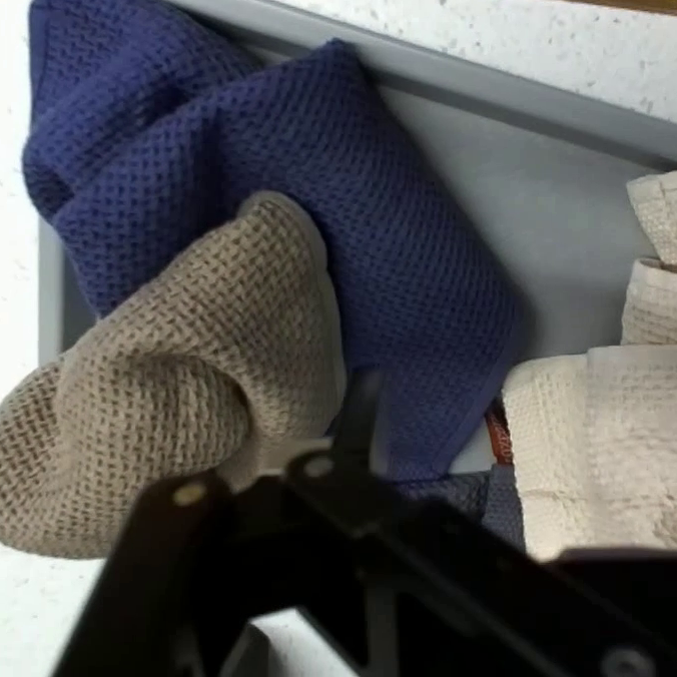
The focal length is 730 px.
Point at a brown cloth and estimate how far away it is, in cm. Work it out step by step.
Pixel: (201, 378)
Edges: (3, 542), (329, 280)
Apparent size = sqrt((329 - 3)^2 + (542 - 280)^2) = 418 px
Real size: about 15.7 cm
Distance from the camera = focal length * real size / apparent size = 730 * 15.7 / 418 = 27.4 cm
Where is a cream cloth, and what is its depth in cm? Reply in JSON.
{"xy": [606, 465], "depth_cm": 27.9}
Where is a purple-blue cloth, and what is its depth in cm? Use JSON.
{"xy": [174, 127], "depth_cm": 23.4}
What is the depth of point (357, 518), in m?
0.097
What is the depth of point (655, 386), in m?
0.274
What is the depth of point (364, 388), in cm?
14.6
